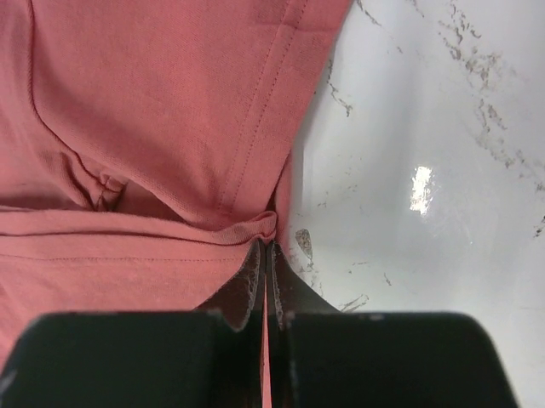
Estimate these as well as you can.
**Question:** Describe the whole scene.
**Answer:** A dark gripper reaches in from the bottom, with its tips together at the edge of a folded, coral-pink cloth with stitched seams. The cloth lies on the left side of a glossy white surface that has dark scuffs and a bright reflection of light.

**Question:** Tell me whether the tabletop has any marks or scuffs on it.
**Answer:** Yes, there are dark scuffs and marks on the surface.

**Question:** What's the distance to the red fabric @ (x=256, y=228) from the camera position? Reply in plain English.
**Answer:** Along the camera's viewing axis, the red fabric @ (x=256, y=228) is 149 mm out.

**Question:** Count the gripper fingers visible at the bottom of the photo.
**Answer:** Two gripper fingers.

